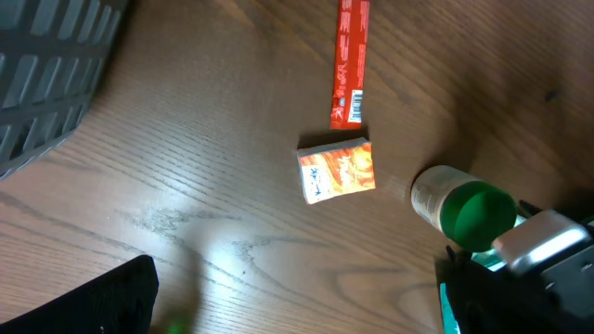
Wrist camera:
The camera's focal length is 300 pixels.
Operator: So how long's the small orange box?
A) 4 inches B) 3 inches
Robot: B) 3 inches
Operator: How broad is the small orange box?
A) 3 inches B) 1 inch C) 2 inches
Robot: C) 2 inches
